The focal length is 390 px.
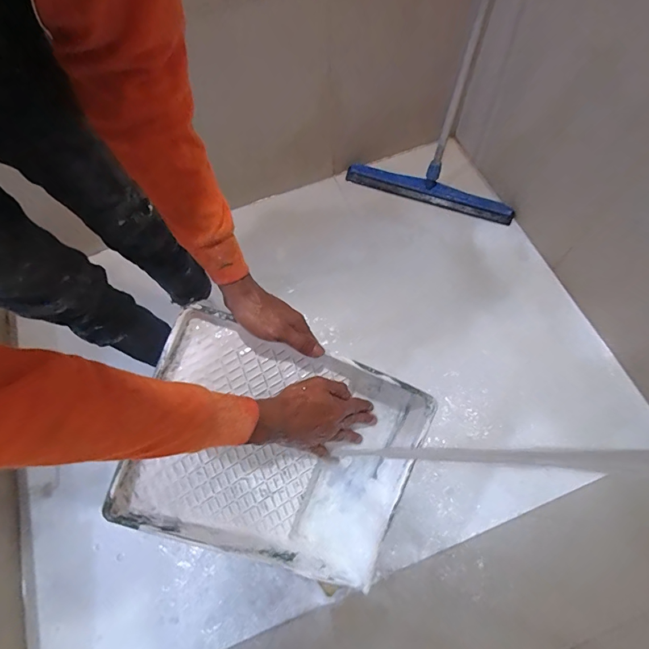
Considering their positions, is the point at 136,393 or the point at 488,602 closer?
the point at 136,393

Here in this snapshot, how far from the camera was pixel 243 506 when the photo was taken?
542mm

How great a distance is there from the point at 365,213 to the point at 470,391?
27.66 inches

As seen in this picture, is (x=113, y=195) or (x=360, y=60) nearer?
(x=113, y=195)

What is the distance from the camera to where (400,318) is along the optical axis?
124.5 cm

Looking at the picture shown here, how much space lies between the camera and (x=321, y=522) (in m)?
0.595

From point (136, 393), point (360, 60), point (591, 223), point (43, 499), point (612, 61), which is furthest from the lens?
point (360, 60)

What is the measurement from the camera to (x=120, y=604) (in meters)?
0.906

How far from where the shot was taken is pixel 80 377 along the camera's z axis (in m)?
0.324

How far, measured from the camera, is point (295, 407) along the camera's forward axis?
0.470 meters

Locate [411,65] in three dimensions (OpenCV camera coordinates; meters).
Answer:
(0.283, -0.841, 1.280)

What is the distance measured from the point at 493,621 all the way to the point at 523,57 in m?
1.433

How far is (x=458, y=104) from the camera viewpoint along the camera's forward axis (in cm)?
118.2

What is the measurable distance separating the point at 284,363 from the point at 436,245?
3.167ft

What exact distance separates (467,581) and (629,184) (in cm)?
101.1

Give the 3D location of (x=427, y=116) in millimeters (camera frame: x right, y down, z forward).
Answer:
(349, -706, 1340)

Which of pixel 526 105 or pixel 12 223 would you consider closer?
pixel 12 223

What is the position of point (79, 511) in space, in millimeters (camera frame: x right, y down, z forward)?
(-617, 470, 991)

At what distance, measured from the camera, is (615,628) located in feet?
2.653

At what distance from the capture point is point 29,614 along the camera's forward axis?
90.0 cm

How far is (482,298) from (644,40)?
69.6 centimetres

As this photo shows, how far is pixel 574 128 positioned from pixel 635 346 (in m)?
0.671

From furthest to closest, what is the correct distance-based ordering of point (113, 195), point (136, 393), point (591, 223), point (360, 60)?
point (360, 60), point (591, 223), point (113, 195), point (136, 393)
